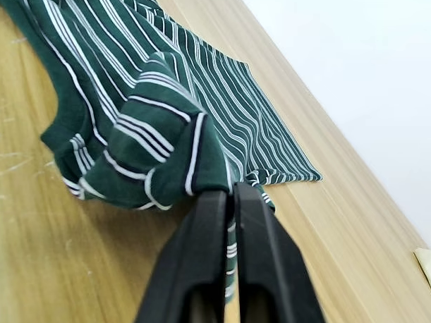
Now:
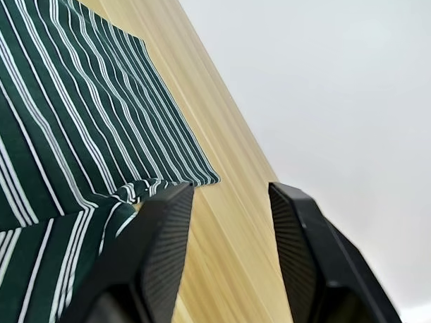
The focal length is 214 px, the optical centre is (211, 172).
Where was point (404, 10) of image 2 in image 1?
out of view
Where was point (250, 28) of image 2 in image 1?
[329, 5]
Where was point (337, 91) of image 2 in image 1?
out of view
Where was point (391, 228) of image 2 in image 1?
out of view
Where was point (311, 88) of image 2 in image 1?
[419, 55]
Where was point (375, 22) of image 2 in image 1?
out of view
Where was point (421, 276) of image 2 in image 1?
out of view
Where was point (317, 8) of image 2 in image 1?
out of view
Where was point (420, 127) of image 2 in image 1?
out of view
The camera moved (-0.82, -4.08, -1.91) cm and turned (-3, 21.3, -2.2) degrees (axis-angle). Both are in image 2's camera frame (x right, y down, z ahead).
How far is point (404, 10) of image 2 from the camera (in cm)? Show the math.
Match in image 1: out of view, so can't triangulate
Depth by eye ≈ 55.8 cm
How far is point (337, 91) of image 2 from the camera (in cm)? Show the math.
Match in image 1: out of view, so can't triangulate
Depth by eye ≈ 64.8 cm
